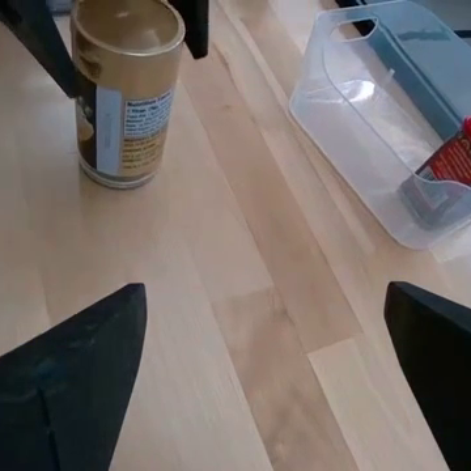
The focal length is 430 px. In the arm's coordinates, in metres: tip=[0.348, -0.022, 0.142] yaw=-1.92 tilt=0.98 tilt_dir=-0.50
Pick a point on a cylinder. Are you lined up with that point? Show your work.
Cylinder: at (123, 90)
Going straight down, the gripper lands at: (186, 426)
Offset right in the image ~ -0.054 m
Offset up in the image ~ 0.142 m
Image right, in the arm's axes = (cos(yaw), sin(yaw)) = (cos(-1.92), sin(-1.92)) = (-0.342, -0.940)
Image up, in the arm's axes = (-sin(yaw), cos(yaw)) = (0.940, -0.342)
Move = offset right * image right + offset up * image up = -0.054 * (-0.342, -0.940) + 0.142 * (0.940, -0.342) = (0.152, 0.002) m
Target = tip + move = (0.348, -0.022) + (0.152, 0.002) = (0.500, -0.020) m
Length of the move = sqrt(0.152**2 + 0.002**2) = 0.152 m
Lined up (within 0.02 m)? 0.152 >= 0.02, so no
